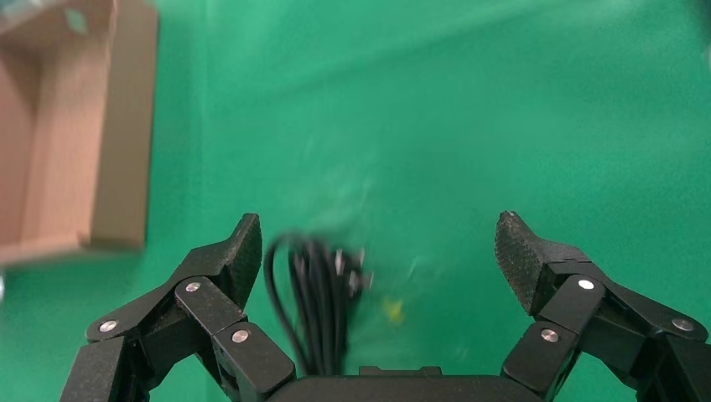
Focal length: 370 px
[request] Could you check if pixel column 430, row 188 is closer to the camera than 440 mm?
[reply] Yes
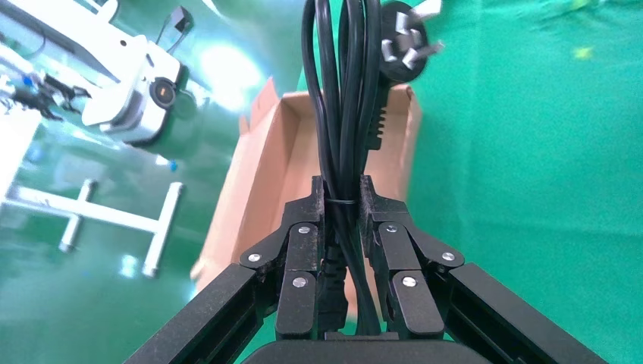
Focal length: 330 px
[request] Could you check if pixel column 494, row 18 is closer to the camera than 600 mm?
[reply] Yes
